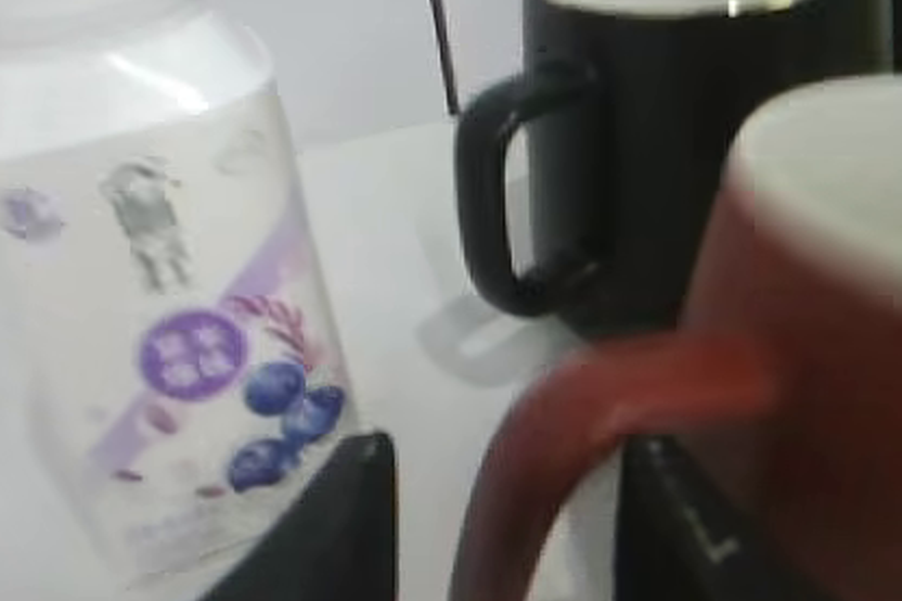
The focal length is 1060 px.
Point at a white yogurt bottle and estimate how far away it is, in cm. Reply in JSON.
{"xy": [133, 328], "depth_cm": 18.9}
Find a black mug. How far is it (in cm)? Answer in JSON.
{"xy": [716, 109], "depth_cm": 21.7}
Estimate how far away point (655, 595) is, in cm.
9.5
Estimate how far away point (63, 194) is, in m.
0.18
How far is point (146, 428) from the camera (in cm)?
19.8
